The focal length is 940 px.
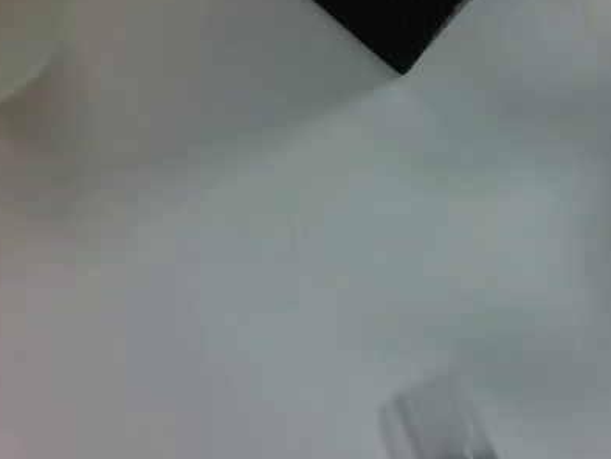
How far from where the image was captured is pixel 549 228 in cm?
24.4

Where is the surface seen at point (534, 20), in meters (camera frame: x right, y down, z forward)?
(0.064, -0.058, 0.261)

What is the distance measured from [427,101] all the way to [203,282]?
0.251 ft

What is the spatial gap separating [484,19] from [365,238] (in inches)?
2.90

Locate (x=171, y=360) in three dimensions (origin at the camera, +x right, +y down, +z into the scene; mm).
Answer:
(-30, 29, 215)

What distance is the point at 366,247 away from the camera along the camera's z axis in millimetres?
232

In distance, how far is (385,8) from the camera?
228mm

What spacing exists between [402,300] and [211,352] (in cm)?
4.8

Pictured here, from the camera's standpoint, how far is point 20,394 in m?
0.206

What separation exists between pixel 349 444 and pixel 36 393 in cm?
7.0

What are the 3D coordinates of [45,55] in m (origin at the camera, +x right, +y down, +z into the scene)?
(-0.060, -0.041, 0.225)

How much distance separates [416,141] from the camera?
243 mm

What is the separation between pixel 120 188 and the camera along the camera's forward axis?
22.3cm

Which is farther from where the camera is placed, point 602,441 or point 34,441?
point 602,441

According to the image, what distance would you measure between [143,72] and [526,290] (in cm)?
11.0

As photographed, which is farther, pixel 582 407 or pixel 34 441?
pixel 582 407

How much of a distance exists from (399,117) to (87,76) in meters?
0.078

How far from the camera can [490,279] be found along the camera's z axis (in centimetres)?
23.6

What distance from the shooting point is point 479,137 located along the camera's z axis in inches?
9.72

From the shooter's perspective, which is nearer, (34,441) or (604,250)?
(34,441)

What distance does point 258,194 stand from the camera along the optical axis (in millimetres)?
230
